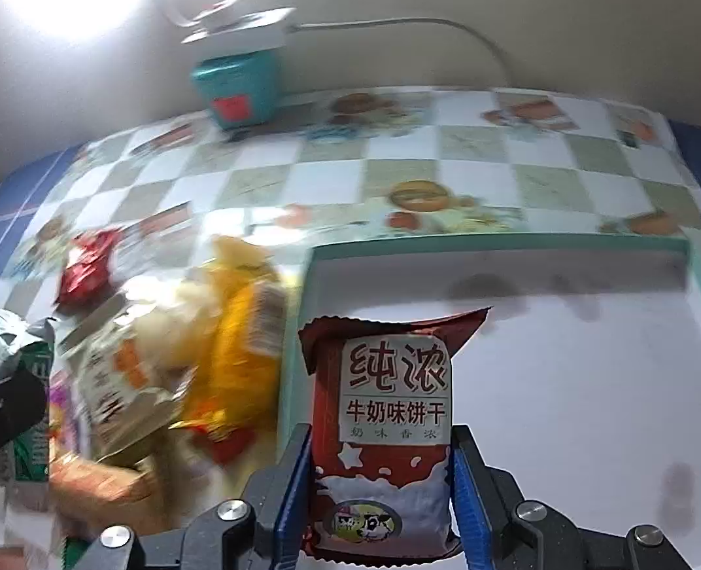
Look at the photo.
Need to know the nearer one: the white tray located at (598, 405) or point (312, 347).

point (312, 347)

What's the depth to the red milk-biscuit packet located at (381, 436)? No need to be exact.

4 inches

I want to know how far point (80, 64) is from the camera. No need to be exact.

16 inches

